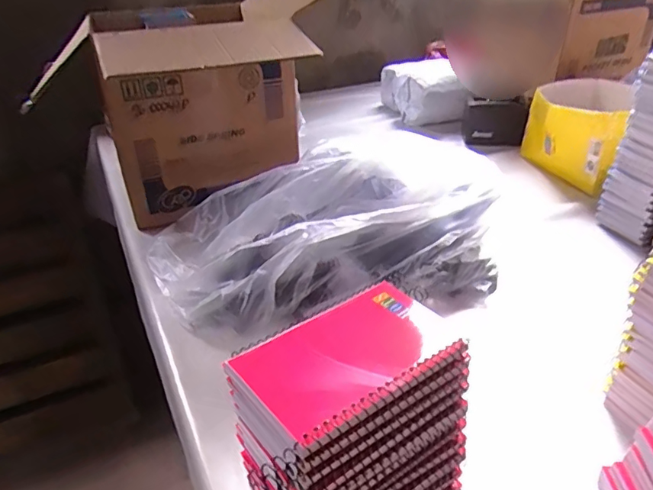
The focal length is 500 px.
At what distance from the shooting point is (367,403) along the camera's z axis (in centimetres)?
27.5

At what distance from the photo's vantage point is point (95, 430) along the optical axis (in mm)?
1390

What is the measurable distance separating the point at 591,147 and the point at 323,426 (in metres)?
0.766

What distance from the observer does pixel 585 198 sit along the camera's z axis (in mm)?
855

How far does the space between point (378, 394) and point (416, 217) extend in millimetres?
377

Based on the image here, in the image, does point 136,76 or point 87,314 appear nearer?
point 136,76

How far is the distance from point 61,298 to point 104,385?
27.9 cm

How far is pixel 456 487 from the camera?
36.4cm

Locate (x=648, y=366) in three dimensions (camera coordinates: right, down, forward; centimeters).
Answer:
(28.2, 10.7, 43.9)

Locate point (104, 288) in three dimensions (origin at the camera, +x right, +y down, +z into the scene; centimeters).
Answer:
(-62.5, 12.2, 141.4)

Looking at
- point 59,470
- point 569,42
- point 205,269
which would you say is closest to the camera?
point 205,269

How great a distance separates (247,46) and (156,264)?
0.400 meters

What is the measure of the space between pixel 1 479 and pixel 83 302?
0.471 metres

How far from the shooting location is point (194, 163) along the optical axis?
0.772 m

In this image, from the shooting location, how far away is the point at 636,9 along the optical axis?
1.088m

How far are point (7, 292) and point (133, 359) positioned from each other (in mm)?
372

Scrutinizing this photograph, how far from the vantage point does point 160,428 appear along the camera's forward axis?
1361 mm

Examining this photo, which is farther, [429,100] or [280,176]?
[429,100]

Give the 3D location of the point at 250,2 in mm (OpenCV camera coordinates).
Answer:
(-135, -430, 891)

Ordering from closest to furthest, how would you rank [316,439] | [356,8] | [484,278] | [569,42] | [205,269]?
[316,439] < [205,269] < [484,278] < [569,42] < [356,8]

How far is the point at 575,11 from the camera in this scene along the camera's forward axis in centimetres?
104.2

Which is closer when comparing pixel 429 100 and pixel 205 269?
pixel 205 269

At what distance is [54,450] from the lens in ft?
4.374
